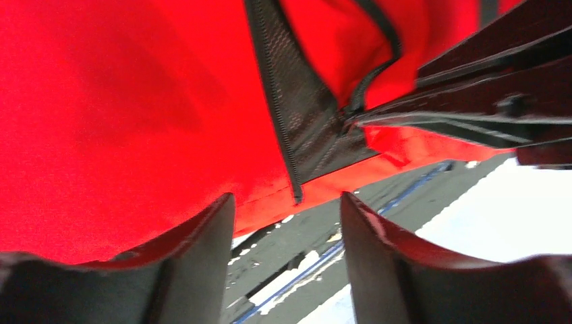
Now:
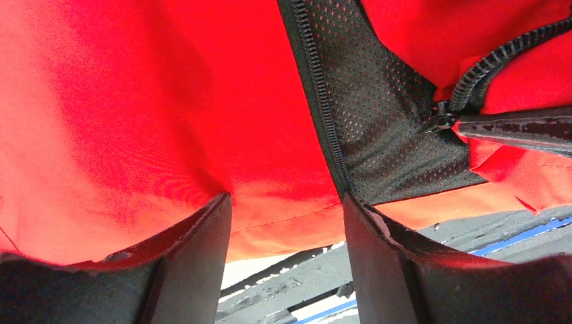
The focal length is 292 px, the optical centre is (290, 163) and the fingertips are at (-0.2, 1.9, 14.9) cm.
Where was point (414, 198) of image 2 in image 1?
[337, 171]
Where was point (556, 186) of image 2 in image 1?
[420, 150]
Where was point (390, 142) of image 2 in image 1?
[316, 130]
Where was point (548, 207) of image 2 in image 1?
[415, 165]
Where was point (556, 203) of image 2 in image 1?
[421, 162]
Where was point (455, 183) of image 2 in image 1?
[360, 157]
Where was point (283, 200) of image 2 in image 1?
[247, 184]
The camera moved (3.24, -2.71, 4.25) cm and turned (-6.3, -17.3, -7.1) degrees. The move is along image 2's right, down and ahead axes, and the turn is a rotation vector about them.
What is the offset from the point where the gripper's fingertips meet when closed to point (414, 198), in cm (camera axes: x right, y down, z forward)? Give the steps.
In image 1: (337, 171)
Lens distortion: small
Corrected for the turn = (337, 171) rotated by (6.3, 17.3, 7.1) degrees = (436, 150)
Parallax in y = 150 − 198 = -48 px
Pixels from centre = 150 − 163 = -13 px
Depth = (focal length × move down − pixels from centre × move ahead) ÷ parallax = (292 × (-2.71) − (-13) × 4.25) ÷ (-48) = (-791.32 − (-55.25)) ÷ (-48) = -736.07 ÷ (-48) = 15.3 cm
Right of the camera = (x − centre x) × depth ÷ focal length = (414 − 290) × 15.3 ÷ 292 = 6.5 cm
Down from the camera = (y − centre y) × depth ÷ focal length = (198 − 163) × 15.3 ÷ 292 = 1.8 cm
Offset = (right, down, depth) − fingertips = (6.5, 1.8, 15.3) − (-0.2, 1.9, 14.9) = (6.7, -0.1, 0.4) cm
Would the fingertips close on that exact spot? no
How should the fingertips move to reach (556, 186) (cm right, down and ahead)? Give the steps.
In image 1: (420, 150)
Lens distortion: small
Corrected for the turn = (420, 150) rotated by (6.3, 17.3, 7.1) degrees = (551, 137)
Parallax in y = 137 − 186 = -49 px
Pixels from centre = 137 − 163 = -26 px
Depth = (focal length × move down − pixels from centre × move ahead) ÷ parallax = (292 × (-2.71) − (-26) × 4.25) ÷ (-49) = (-791.32 − (-110.5)) ÷ (-49) = -680.82 ÷ (-49) = 13.9 cm
Right of the camera = (x − centre x) × depth ÷ focal length = (556 − 290) × 13.9 ÷ 292 = 12.7 cm
Down from the camera = (y − centre y) × depth ÷ focal length = (186 − 163) × 13.9 ÷ 292 = 1.1 cm
Offset = (right, down, depth) − fingertips = (12.7, 1.1, 13.9) − (-0.2, 1.9, 14.9) = (12.9, -0.8, -1.0) cm
Would the fingertips close on that exact spot? no
